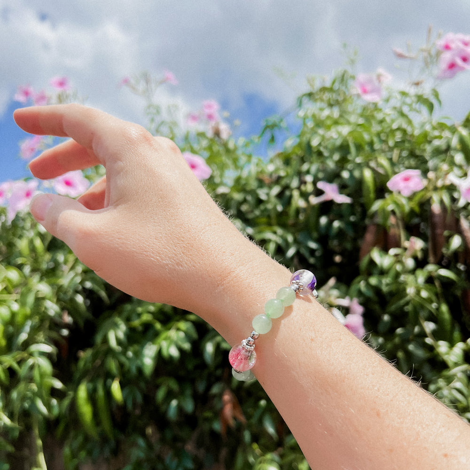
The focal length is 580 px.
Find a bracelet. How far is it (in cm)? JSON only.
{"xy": [265, 322], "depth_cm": 27.8}
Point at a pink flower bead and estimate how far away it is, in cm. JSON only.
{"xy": [241, 358], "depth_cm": 28.5}
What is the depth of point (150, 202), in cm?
33.2
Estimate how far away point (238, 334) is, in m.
0.295
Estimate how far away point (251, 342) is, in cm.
28.3
